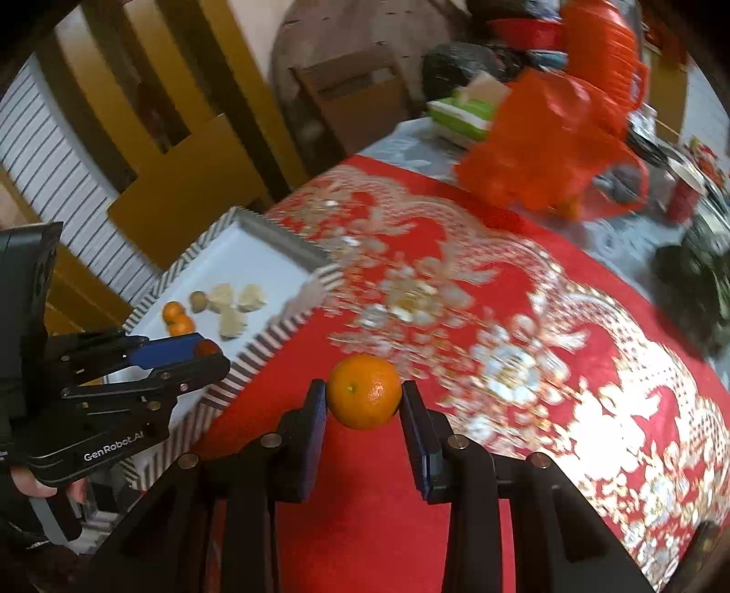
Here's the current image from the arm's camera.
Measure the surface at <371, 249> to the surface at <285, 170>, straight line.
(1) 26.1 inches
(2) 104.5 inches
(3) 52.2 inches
1
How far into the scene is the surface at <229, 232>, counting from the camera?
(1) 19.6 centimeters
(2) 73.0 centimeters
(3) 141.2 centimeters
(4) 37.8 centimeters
4
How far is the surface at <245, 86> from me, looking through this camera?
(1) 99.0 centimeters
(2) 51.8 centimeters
2
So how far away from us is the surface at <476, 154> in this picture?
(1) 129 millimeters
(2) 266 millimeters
2
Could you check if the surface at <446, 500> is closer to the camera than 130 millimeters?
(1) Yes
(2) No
1
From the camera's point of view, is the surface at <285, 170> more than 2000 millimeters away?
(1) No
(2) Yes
1
